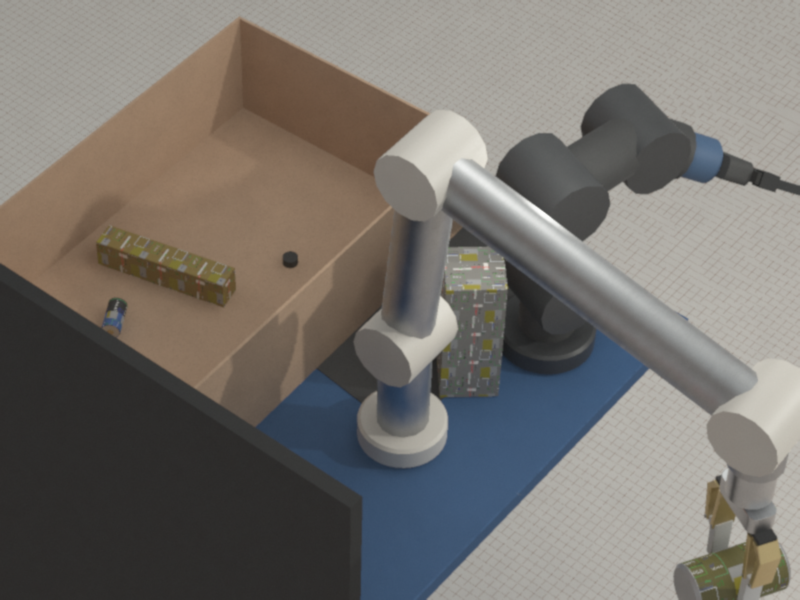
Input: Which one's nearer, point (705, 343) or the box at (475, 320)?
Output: point (705, 343)
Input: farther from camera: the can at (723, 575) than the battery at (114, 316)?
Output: no
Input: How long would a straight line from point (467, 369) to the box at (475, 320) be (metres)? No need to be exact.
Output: 0.1
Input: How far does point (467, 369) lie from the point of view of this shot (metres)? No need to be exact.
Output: 2.8
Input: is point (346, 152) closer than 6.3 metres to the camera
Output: yes
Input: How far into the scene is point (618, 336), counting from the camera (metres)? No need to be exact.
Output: 2.4
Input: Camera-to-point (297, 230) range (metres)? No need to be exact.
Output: 3.0
